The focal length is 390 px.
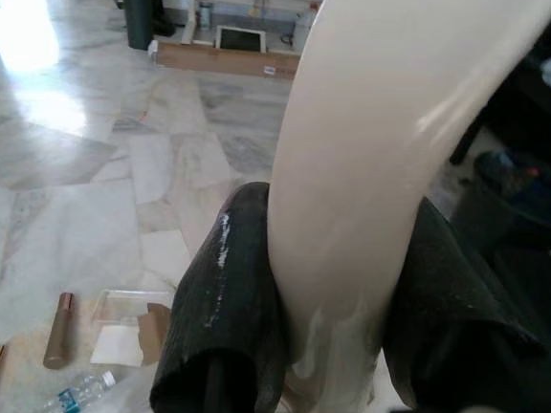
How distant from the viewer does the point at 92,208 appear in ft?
3.390

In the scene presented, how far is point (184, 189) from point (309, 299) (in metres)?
1.104

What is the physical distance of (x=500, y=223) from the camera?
945mm

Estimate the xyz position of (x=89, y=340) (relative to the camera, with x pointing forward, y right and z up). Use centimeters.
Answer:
(77.2, -37.1, -26.8)

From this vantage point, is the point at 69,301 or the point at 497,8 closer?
the point at 497,8

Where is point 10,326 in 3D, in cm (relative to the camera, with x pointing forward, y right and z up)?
(78.1, -53.6, -24.2)

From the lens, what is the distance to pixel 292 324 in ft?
0.220

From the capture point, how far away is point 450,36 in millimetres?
87

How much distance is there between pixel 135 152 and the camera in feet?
4.056

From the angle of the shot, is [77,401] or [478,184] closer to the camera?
[77,401]

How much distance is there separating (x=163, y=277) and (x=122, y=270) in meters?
0.096

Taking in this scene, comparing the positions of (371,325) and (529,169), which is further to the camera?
(529,169)

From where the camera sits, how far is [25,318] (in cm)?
79.6

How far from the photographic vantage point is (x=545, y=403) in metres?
0.075

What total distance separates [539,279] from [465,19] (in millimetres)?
905

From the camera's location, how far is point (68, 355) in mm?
741

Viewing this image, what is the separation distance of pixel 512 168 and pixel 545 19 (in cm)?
103.0
